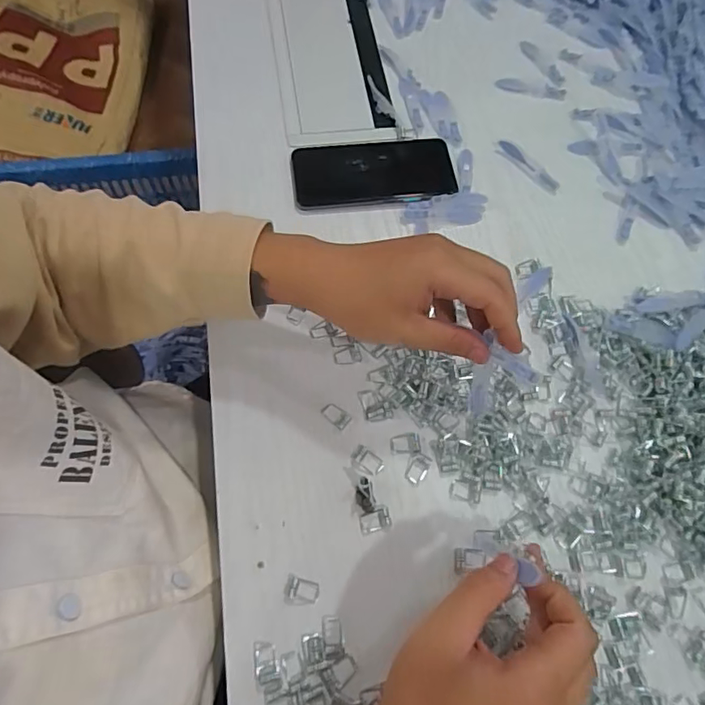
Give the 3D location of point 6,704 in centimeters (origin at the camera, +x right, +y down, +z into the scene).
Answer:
(-18.0, 18.3, 26.7)

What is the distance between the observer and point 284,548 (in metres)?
0.382

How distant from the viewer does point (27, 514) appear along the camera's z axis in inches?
12.38

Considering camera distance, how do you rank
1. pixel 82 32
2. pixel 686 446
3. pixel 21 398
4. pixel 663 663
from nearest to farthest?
pixel 21 398 → pixel 663 663 → pixel 686 446 → pixel 82 32

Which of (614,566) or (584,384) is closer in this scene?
(614,566)

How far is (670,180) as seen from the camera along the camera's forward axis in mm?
523

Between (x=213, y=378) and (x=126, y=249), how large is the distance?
125mm

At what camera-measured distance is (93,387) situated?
1.520 feet

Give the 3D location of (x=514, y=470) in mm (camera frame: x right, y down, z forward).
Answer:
(129, 93, 407)

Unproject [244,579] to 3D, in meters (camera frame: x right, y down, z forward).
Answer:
(-0.078, 0.165, 0.372)

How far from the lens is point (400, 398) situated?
0.427 metres

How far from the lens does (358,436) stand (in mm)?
416

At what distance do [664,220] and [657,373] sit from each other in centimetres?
18.2

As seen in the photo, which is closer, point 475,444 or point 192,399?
point 475,444

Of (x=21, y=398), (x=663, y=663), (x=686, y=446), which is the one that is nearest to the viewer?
(x=21, y=398)

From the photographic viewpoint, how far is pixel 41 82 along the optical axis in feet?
5.087

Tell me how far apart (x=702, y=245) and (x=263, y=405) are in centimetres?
45.8

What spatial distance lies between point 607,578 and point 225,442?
12.17 inches

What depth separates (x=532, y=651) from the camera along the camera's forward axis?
0.267 m

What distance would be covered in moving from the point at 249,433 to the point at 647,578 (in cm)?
32.2

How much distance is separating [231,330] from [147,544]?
0.182 m

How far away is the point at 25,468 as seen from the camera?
0.307 meters

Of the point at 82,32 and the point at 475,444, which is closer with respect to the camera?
the point at 475,444
